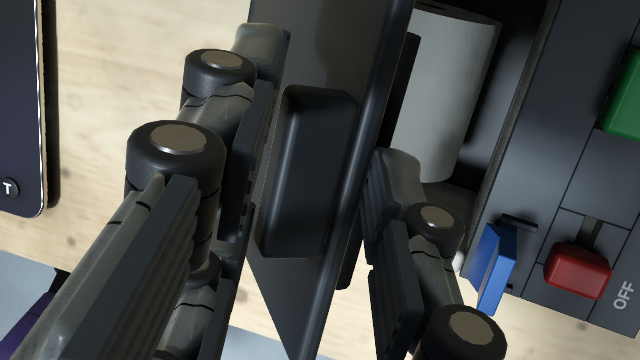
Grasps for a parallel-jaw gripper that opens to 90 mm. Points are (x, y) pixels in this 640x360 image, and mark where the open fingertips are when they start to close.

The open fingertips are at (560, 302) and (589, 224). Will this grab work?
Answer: Yes

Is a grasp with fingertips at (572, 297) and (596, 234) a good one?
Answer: Yes

